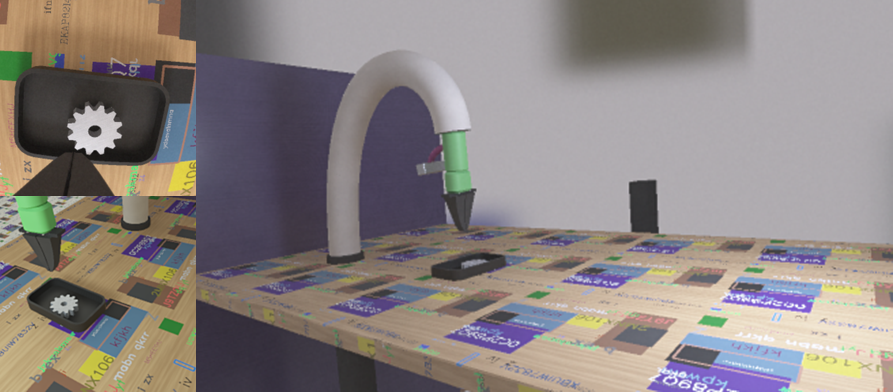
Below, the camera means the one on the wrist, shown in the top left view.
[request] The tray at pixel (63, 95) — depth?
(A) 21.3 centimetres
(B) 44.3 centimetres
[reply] A
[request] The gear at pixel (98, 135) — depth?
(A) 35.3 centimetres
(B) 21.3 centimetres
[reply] B
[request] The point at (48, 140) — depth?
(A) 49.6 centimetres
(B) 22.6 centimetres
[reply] B
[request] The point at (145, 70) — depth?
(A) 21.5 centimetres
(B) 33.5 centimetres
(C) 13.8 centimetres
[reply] A
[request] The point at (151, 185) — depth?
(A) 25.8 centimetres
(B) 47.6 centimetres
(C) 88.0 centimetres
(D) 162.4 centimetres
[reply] A
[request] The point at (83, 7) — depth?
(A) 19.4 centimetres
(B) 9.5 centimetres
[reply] A
